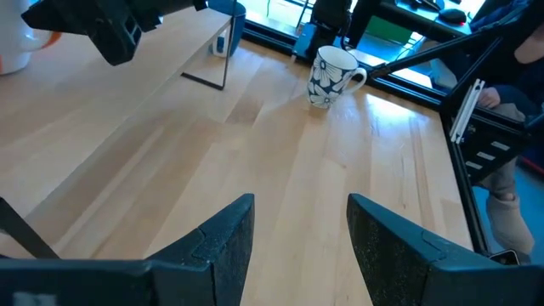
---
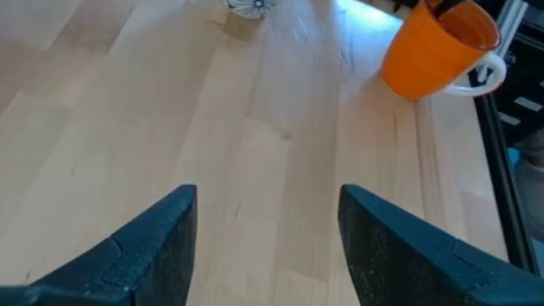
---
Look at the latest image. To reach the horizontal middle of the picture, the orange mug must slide left.
